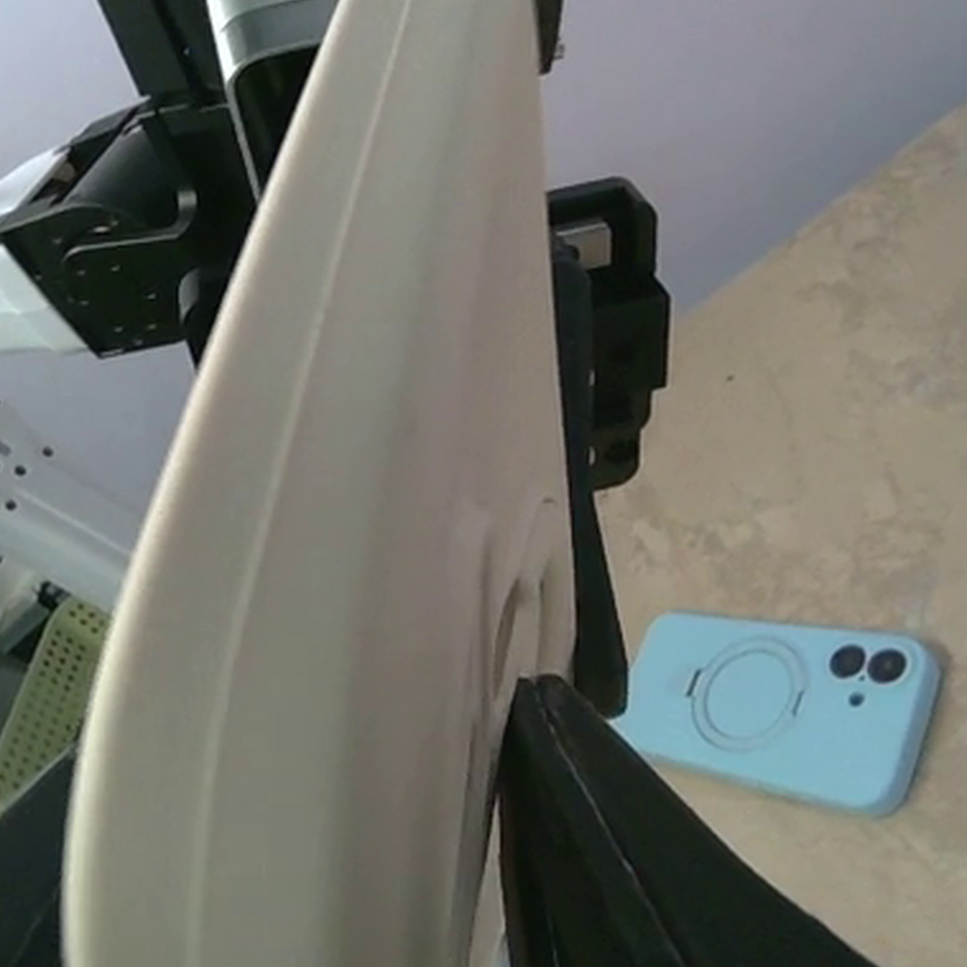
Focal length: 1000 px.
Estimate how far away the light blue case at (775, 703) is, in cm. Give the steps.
Real span ≈ 7.6 cm
Endpoints: (755, 788), (795, 627)
Apparent span = √((795 − 755)² + (788 − 627)²) = 166 px
Distance from the camera = focal length × real span ÷ apparent span = 1000 × 7.6 ÷ 166 = 45.8 cm
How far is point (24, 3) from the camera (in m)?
0.684
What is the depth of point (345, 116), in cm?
8.1
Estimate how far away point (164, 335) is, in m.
0.314
